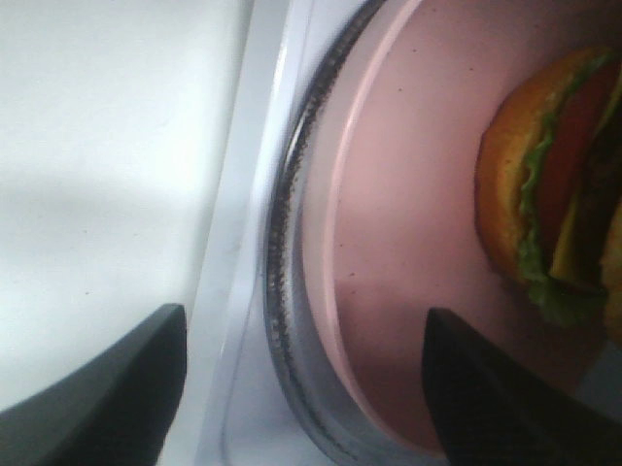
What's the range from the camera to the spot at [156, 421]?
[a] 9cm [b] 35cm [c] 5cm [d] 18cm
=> a
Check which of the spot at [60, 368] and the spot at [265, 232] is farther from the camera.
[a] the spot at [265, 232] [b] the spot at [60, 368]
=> b
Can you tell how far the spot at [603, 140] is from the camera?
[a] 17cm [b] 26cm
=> a
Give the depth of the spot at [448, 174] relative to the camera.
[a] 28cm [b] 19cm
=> b
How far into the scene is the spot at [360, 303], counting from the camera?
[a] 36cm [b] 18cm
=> b
